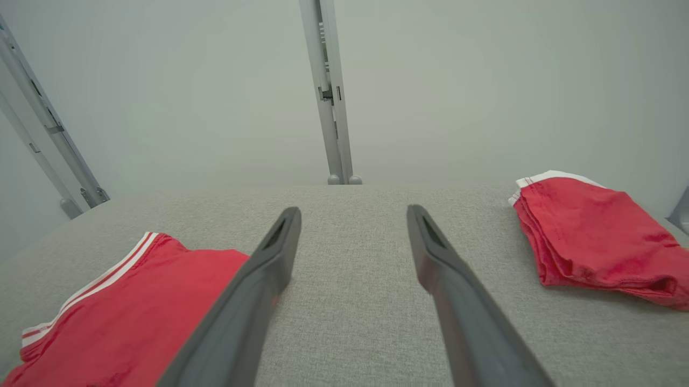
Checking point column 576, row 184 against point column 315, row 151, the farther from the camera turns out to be point column 315, row 151.
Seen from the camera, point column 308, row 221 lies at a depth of 39.8 centimetres.
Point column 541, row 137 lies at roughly 65.0 centimetres from the camera.
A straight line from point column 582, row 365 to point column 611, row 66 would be 67.1 centimetres long.
